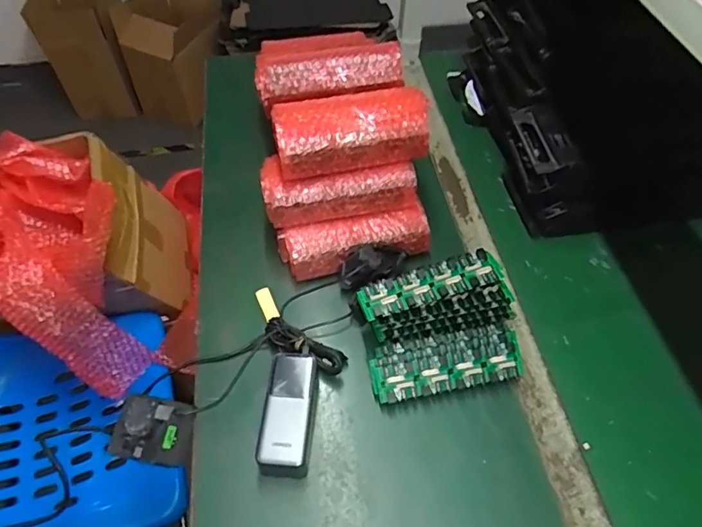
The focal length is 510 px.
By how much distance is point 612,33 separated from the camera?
727mm

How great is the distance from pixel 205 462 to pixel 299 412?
0.393ft

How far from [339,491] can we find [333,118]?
450mm

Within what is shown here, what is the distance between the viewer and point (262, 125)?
34.30 inches

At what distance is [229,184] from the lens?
0.904 meters

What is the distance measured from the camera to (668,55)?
734 mm

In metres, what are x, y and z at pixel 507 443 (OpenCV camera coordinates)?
(0.183, 0.211, 0.599)

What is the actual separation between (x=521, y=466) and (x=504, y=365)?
11.7cm

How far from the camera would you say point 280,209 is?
2.268 ft

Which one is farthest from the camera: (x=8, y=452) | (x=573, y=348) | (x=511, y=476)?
(x=8, y=452)

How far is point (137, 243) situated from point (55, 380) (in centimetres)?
31.9

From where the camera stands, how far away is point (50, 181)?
0.912 meters

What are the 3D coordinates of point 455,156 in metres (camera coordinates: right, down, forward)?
(0.185, -0.190, 0.909)

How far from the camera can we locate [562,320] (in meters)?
0.708

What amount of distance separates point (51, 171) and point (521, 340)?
0.827 metres

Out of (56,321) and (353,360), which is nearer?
(353,360)

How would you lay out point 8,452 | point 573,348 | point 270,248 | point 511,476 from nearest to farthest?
point 511,476
point 573,348
point 270,248
point 8,452

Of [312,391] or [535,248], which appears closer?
[312,391]

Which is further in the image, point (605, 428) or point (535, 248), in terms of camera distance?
point (535, 248)

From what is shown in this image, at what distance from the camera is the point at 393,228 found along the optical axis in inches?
28.60

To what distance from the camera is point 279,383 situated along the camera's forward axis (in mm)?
590

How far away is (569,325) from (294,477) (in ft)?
1.360

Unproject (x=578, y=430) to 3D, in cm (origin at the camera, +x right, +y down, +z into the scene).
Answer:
(28.1, 20.5, 63.1)
